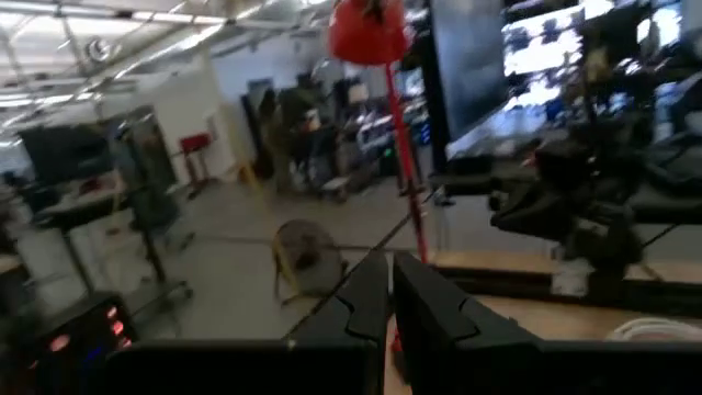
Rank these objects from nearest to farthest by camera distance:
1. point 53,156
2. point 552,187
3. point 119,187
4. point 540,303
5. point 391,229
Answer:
point 552,187 < point 540,303 < point 53,156 < point 119,187 < point 391,229

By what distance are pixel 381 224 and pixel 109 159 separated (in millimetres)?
2444

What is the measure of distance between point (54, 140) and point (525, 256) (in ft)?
9.73

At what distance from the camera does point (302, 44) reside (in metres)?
5.43

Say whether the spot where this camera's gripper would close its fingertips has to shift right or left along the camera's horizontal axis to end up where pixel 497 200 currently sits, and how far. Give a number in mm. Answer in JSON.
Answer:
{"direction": "right", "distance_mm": 211}

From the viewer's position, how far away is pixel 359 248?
3268 millimetres

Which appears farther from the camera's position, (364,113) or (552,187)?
(364,113)

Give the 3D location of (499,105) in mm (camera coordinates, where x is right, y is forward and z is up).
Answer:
(551, 1338, 361)

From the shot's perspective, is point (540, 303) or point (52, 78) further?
point (52, 78)

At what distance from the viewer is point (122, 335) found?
7.099 feet

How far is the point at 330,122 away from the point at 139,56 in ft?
8.83

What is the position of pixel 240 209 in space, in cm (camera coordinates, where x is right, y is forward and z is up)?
(-172.5, 541.0, -11.9)

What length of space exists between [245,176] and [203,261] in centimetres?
208.5

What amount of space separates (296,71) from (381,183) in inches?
85.98

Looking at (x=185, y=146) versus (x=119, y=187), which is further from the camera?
(x=185, y=146)

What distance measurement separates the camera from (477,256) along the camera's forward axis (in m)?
0.84

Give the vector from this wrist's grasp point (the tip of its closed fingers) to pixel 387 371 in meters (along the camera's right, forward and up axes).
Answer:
(0.044, 0.458, -0.254)

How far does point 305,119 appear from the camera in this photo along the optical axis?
5070mm

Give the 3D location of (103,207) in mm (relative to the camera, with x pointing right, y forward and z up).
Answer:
(-1836, 2580, -49)

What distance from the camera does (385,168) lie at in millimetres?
5586

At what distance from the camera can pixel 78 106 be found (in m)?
4.26

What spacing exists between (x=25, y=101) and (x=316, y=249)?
3953 mm

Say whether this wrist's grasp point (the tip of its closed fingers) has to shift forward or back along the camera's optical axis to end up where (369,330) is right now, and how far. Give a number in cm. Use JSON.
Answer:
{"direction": "back", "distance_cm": 4.8}

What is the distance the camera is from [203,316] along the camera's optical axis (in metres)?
2.65

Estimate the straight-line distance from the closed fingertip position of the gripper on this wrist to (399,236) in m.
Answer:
3.27

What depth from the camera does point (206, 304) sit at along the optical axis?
281.4cm

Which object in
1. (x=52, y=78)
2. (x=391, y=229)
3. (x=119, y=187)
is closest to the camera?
(x=119, y=187)
